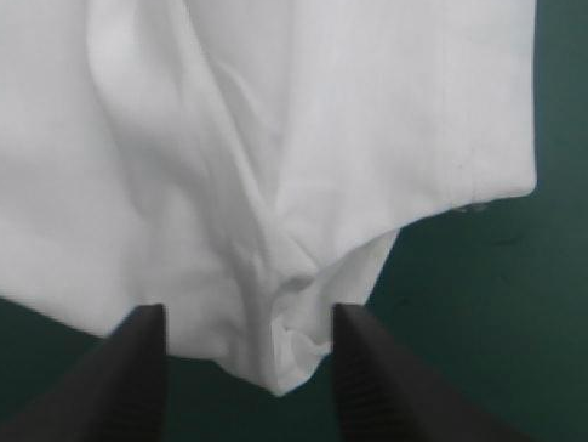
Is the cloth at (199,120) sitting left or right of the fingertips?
For the cloth at (199,120), it's left.

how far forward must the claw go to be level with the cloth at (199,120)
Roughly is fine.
Something like 6 centimetres.

